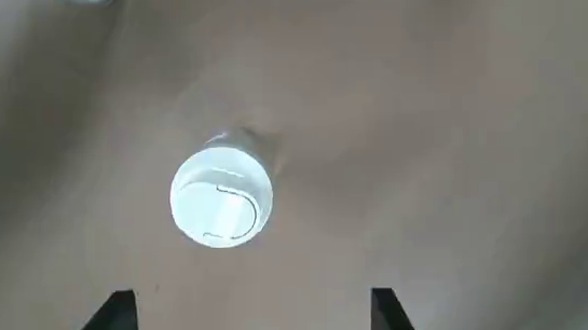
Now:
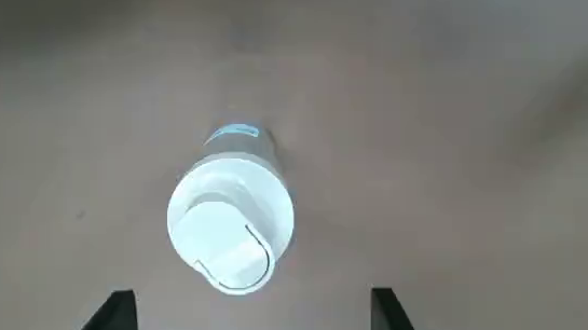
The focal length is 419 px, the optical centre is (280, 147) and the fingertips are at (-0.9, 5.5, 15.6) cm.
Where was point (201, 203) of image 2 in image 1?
[184, 188]
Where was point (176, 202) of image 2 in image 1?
[172, 197]
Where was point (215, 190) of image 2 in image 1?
[191, 180]
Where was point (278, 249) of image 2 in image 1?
[260, 194]
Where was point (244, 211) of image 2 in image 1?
[216, 181]
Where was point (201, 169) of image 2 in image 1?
[180, 171]
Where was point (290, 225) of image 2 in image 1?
[268, 175]
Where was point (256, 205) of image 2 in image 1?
[228, 174]
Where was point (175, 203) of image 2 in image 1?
[172, 198]
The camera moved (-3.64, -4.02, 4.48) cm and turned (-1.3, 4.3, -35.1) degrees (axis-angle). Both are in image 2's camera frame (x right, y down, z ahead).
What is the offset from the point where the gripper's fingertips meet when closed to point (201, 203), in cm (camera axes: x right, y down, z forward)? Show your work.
Same point in image 1: (184, 188)
Lens distortion: small
Without the rotation = (184, 188) rotated by (1.3, -4.3, 35.1) degrees = (149, 106)
Parallax in y = 106 - 203 = -97 px
Pixels from centre = 106 - 147 = -41 px
Depth = (focal length * move down - pixels from centre * move ahead) / parallax = (419 * (-4.02) - (-41) * 4.48) / (-97) = (-1684.38 - (-183.68)) / (-97) = -1500.7 / (-97) = 15.5 cm
Right of the camera = (x - centre x) * depth / focal length = (201 - 280) * 15.5 / 419 = -2.9 cm
Down from the camera = (y - centre y) * depth / focal length = (203 - 147) * 15.5 / 419 = 2.1 cm
Offset = (right, down, depth) - fingertips = (-2.9, 2.1, 15.5) - (-0.9, 5.5, 15.6) = (-2.0, -3.4, -0.1) cm
Is that point where the fingertips would close? no
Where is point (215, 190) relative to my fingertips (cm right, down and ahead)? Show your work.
Same point in image 1: (191, 180)
Lens distortion: small
Without the rotation = (191, 180) rotated by (1.3, -4.3, 35.1) degrees = (159, 104)
Parallax in y = 104 - 190 = -86 px
Pixels from centre = 104 - 147 = -43 px
Depth = (focal length * move down - pixels from centre * move ahead) / parallax = (419 * (-4.02) - (-43) * 4.48) / (-86) = (-1684.38 - (-192.64)) / (-86) = -1491.74 / (-86) = 17.3 cm
Right of the camera = (x - centre x) * depth / focal length = (215 - 280) * 17.3 / 419 = -2.7 cm
Down from the camera = (y - centre y) * depth / focal length = (190 - 147) * 17.3 / 419 = 1.8 cm
Offset = (right, down, depth) - fingertips = (-2.7, 1.8, 17.3) - (-0.9, 5.5, 15.6) = (-1.8, -3.7, 1.7) cm
Is that point where the fingertips would close? no
